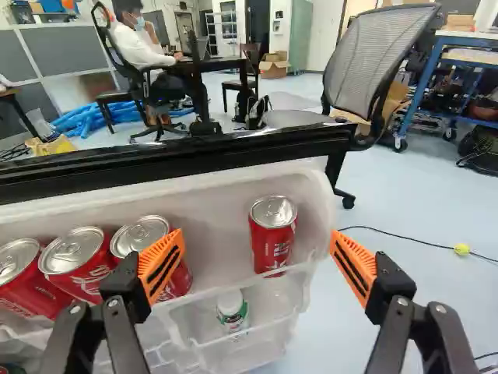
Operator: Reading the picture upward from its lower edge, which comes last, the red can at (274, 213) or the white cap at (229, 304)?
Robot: The red can
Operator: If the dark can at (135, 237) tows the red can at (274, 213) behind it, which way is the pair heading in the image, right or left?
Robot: Left
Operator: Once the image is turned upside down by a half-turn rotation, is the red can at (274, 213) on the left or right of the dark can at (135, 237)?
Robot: Left
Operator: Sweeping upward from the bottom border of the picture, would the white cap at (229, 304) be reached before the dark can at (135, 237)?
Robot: Yes
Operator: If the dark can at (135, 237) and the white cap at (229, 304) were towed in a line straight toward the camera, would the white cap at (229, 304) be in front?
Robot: No
